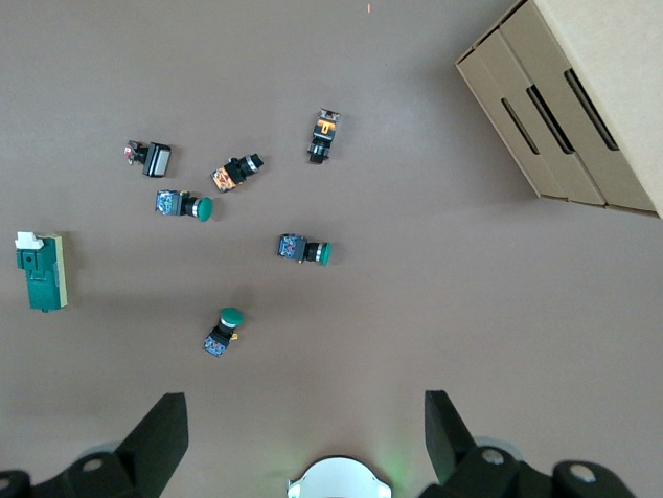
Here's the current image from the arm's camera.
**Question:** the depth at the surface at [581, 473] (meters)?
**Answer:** 0.093

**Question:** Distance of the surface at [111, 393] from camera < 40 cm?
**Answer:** No

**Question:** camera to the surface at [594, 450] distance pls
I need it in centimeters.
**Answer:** 71.1

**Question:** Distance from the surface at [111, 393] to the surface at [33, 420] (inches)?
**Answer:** 6.4

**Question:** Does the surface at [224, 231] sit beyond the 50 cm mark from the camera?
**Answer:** Yes

